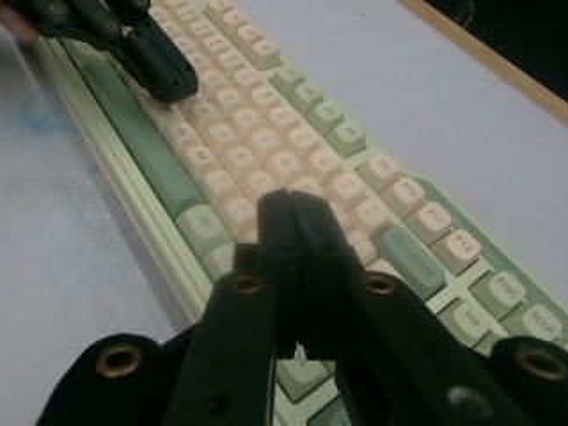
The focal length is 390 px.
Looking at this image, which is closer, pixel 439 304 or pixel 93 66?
pixel 439 304

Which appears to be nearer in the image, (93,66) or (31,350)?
(31,350)

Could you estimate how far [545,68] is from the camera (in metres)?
1.538

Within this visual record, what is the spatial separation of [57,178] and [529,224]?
0.994 ft

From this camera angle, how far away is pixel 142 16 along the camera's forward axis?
0.606 ft

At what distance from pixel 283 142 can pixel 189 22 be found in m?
0.119

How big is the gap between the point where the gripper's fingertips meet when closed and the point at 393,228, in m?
0.094

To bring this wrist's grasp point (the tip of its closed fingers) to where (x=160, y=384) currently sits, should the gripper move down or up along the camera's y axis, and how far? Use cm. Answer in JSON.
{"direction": "down", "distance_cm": 1.7}

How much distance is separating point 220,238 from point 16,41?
21.8 cm

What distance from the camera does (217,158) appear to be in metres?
0.204

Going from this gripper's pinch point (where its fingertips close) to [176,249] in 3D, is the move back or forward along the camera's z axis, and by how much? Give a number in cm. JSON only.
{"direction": "forward", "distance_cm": 5.6}

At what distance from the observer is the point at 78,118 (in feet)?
0.693

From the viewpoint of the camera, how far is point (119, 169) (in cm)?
18.8

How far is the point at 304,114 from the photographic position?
235 mm

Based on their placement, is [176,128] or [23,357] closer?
[23,357]

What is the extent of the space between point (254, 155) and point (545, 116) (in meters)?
0.316

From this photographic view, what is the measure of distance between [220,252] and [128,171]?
67 mm

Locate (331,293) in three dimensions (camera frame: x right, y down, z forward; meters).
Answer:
(0.010, 0.017, 0.081)

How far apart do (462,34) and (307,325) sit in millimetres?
517

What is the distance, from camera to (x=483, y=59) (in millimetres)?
458

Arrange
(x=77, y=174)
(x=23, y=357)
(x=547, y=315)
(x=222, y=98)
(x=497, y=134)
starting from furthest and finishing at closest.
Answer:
1. (x=497, y=134)
2. (x=222, y=98)
3. (x=77, y=174)
4. (x=547, y=315)
5. (x=23, y=357)

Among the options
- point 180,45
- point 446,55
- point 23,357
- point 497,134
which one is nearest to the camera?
point 23,357

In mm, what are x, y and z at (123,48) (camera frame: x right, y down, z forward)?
(-76, -78, 177)

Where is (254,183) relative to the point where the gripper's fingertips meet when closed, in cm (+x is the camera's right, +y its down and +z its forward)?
(-1.6, -2.3, 8.0)

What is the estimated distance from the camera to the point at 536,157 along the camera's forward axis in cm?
33.1

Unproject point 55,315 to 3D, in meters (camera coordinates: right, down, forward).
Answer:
(-0.098, 0.044, 0.158)

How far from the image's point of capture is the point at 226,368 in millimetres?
55
